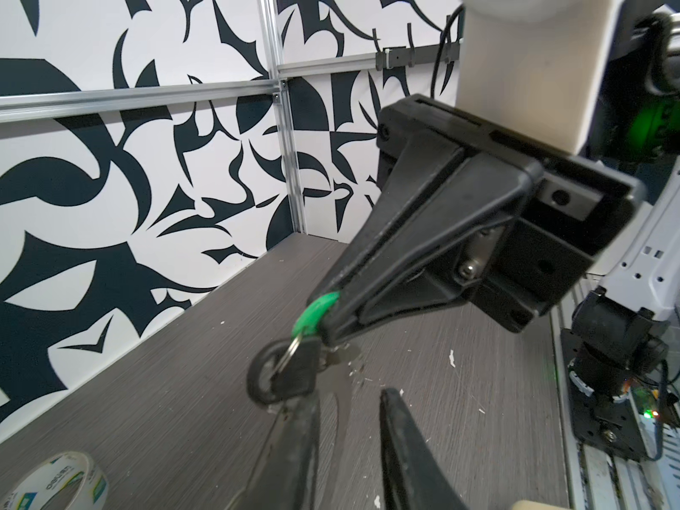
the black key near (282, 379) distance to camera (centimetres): 8.8
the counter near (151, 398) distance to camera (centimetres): 48.1
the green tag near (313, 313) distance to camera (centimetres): 8.8
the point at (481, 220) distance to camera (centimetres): 9.1
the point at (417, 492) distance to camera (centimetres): 5.8
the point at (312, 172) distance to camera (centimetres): 89.2
